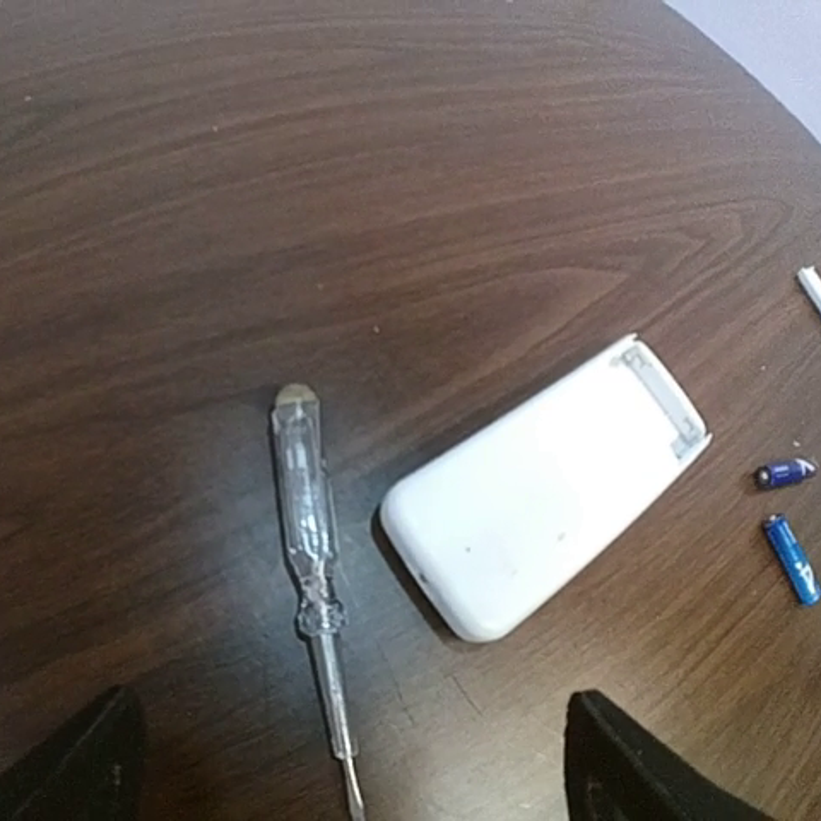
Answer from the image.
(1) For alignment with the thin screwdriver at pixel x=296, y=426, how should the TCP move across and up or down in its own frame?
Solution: 1.8 centimeters to the left and 1.6 centimeters up should do it.
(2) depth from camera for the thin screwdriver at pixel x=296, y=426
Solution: Approximately 17.3 centimeters.
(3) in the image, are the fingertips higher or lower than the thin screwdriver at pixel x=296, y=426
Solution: The fingertips are lower in the image.
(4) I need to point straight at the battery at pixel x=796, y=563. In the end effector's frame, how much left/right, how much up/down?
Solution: To center the battery at pixel x=796, y=563 on the tool axis, the gripper moves 18.6 centimeters to the right and 4.2 centimeters down.
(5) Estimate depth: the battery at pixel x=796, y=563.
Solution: Looks like 18.7 centimeters.
